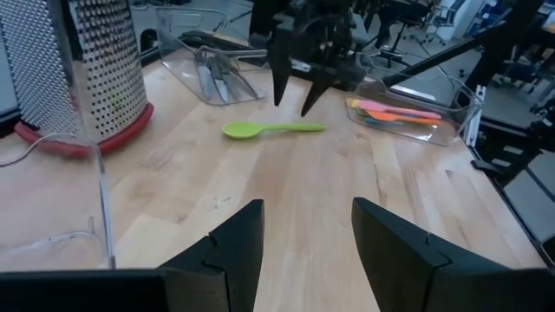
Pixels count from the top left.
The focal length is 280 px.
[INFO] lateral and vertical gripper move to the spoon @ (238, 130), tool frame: 8 cm left and 6 cm down
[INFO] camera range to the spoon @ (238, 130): 45 cm
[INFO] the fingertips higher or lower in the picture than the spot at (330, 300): higher
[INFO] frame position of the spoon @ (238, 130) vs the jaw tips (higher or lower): higher
